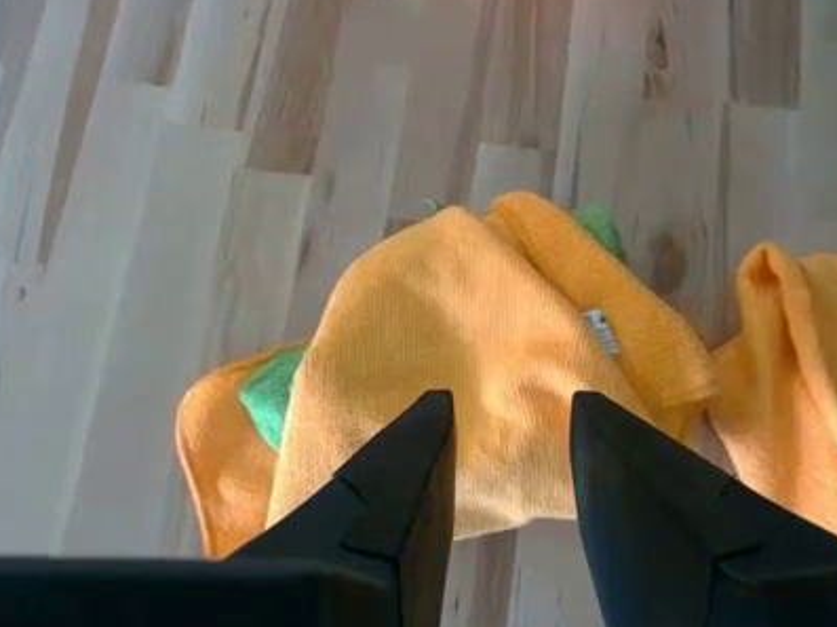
how much distance between gripper fingers and the green towel at [268, 395]
About 9.4 inches

Figure out whether the orange microfiber towel at [454, 334] lies left or right of the hand.
Left

Compute the distance along the gripper's forward axis from the finger tips to the orange microfiber towel at [454, 334].
About 7.4 inches

